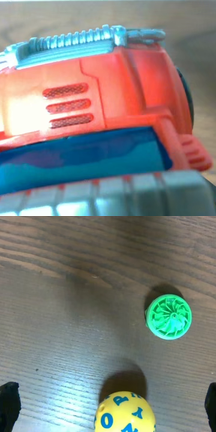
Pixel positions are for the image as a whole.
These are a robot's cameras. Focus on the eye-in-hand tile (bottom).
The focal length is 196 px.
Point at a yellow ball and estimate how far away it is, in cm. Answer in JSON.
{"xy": [125, 413], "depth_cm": 18.9}
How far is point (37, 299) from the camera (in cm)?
23.8
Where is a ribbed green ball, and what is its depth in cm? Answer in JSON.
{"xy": [169, 317], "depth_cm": 22.0}
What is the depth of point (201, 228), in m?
0.249
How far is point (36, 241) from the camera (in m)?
0.238
